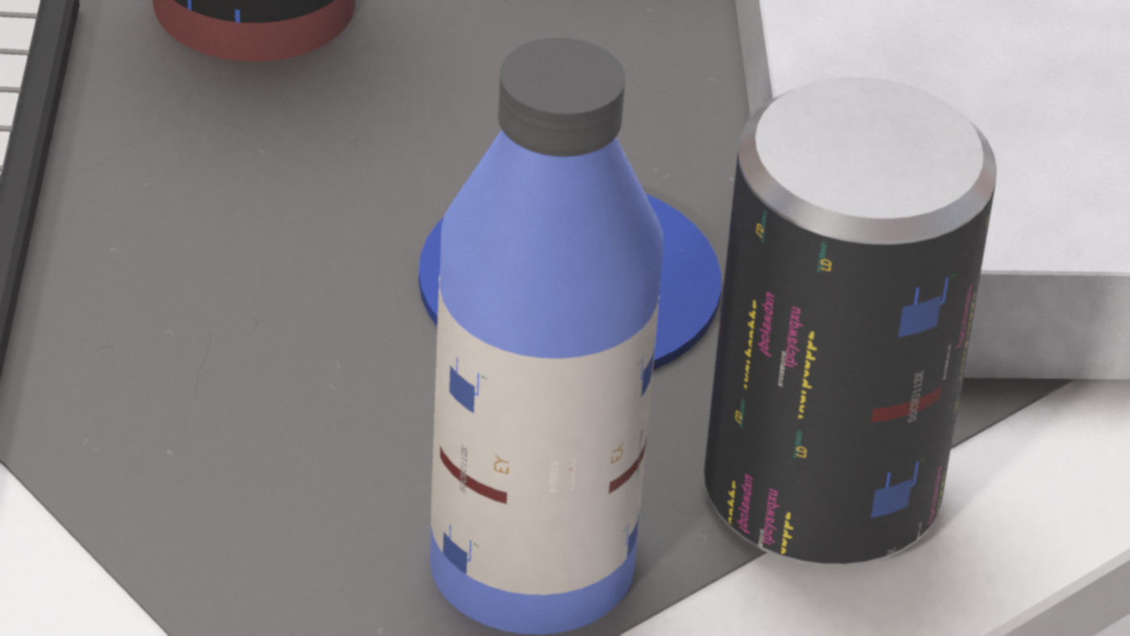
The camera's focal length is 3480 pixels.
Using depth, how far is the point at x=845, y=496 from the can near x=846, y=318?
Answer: 6.2 cm
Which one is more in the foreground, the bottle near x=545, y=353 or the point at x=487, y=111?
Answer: the bottle near x=545, y=353
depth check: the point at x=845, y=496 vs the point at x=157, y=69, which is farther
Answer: the point at x=157, y=69
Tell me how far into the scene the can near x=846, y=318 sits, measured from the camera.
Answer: 87.9 cm
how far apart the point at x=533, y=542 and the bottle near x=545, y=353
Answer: 6.5 cm
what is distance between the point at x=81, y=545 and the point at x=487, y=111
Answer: 22.3 cm
